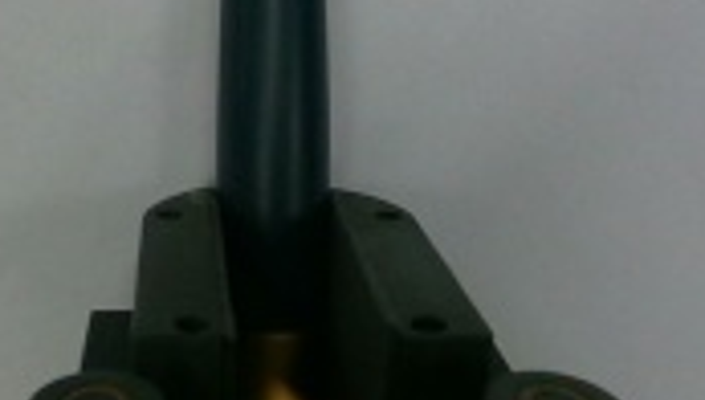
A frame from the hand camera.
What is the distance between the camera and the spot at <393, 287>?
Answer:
0.077 meters
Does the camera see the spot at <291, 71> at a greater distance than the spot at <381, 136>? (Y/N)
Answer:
N
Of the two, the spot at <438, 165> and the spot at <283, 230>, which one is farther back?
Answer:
the spot at <438, 165>
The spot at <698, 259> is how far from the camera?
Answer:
0.118 meters
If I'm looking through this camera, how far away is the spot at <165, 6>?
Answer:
0.102 meters
